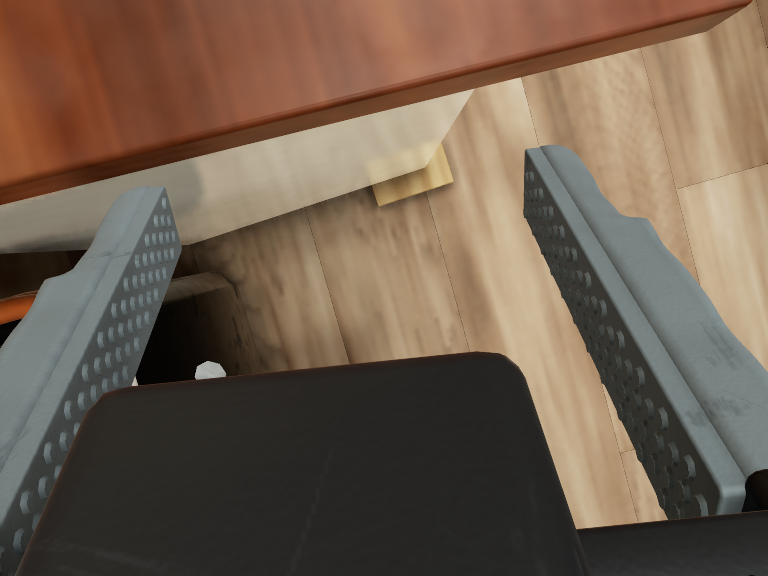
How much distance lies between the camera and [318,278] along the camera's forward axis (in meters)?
1.143

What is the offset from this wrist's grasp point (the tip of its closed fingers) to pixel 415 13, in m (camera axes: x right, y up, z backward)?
(0.018, 0.069, -0.069)

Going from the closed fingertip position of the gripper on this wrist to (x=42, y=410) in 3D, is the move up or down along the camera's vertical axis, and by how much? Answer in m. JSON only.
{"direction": "down", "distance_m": 0.037}

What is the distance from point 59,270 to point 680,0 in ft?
3.590

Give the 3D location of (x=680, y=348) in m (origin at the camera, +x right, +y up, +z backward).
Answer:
(0.040, -0.008, -0.098)

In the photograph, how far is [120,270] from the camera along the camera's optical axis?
131 mm

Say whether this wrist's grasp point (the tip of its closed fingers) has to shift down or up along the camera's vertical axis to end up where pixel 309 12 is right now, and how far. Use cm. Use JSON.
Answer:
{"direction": "up", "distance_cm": 7.0}

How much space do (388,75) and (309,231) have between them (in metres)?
0.909

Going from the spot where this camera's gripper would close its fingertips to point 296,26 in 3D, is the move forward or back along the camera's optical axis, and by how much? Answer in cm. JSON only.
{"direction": "forward", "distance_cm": 6.9}

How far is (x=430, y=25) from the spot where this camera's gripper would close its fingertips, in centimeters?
9.8

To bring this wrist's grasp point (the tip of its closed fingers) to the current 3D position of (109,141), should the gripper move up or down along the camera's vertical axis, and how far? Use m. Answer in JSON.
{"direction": "up", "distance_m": 0.028}

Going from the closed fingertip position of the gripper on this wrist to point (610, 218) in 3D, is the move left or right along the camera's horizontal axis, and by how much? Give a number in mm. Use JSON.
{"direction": "right", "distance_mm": 49}

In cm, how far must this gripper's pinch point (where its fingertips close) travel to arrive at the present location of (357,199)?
97.5

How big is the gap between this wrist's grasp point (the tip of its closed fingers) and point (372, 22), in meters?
0.096

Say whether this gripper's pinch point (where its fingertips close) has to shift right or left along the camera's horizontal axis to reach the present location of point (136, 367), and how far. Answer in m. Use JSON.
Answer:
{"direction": "left", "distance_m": 0.037}

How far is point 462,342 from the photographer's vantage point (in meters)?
1.151

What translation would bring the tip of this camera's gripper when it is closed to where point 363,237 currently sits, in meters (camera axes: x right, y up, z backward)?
(-0.024, 0.059, -0.972)

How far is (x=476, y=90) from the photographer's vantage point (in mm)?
1123

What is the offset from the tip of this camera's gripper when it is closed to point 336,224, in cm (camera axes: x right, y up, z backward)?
(-6.7, 8.0, -97.0)

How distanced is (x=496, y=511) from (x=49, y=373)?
0.087 metres
